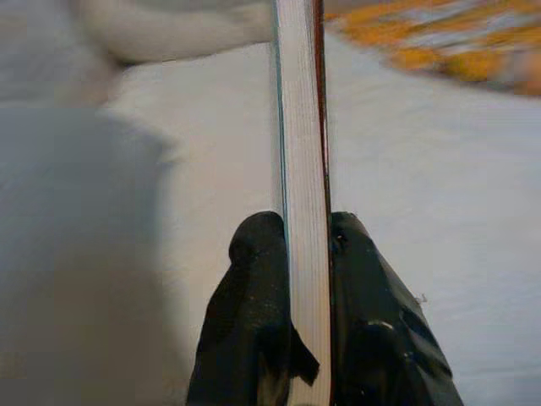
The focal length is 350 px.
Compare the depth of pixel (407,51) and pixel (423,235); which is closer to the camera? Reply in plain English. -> That's pixel (423,235).
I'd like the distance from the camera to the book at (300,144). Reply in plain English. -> Roughly 3.3 inches.
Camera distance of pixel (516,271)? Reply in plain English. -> I'd estimate 14.1 inches.
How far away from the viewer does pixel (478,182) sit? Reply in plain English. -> Its depth is about 18.5 inches.
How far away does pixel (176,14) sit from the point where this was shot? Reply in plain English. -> Depth: 35.8 inches.
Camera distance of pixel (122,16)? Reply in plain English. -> Depth: 34.5 inches.
